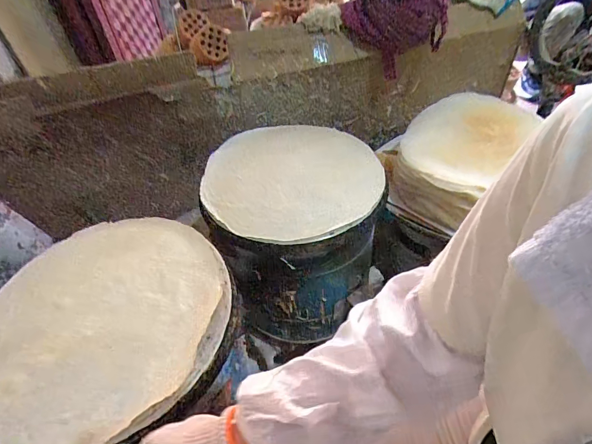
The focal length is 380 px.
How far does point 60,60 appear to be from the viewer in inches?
62.25

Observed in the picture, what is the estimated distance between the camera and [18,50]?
1.440m

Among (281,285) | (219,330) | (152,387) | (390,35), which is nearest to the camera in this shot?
(152,387)

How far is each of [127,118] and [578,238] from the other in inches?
39.81

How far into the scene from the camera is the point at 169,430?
0.402m

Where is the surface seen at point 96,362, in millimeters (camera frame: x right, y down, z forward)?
(-275, 193, 525)

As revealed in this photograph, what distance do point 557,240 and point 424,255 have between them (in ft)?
2.984

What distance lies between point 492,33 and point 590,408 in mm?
1160

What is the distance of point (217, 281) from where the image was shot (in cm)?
60.3

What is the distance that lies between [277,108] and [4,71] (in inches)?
41.13

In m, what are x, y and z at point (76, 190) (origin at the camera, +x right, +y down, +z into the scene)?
(-0.672, -0.096, 1.171)

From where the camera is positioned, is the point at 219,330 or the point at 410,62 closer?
the point at 219,330

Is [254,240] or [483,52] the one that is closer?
[254,240]

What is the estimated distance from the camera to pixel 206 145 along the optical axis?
111.1 centimetres

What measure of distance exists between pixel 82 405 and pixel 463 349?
46.4 centimetres

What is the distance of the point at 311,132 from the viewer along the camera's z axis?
91.7 centimetres

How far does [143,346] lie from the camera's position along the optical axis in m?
0.539

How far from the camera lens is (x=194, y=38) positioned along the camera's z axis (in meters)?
1.119

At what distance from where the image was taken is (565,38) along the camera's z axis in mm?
2151

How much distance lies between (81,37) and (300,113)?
1.152 meters

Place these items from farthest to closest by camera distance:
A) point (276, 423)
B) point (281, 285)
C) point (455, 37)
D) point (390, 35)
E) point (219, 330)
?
point (455, 37) → point (390, 35) → point (281, 285) → point (219, 330) → point (276, 423)

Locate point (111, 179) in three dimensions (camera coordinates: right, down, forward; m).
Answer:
(-0.566, -0.129, 1.172)

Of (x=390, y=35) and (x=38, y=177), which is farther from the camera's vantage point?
(x=38, y=177)
